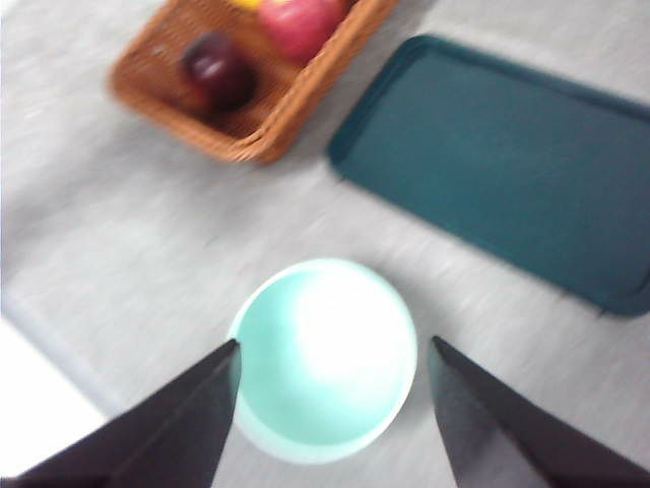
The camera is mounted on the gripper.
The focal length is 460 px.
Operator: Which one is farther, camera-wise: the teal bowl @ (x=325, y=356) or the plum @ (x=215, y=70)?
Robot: That would be the plum.
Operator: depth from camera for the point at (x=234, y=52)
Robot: 0.397 m, roughly.
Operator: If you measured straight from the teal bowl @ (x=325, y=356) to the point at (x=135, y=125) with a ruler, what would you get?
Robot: It comes to 0.320 m.
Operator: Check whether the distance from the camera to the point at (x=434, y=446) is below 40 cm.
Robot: Yes
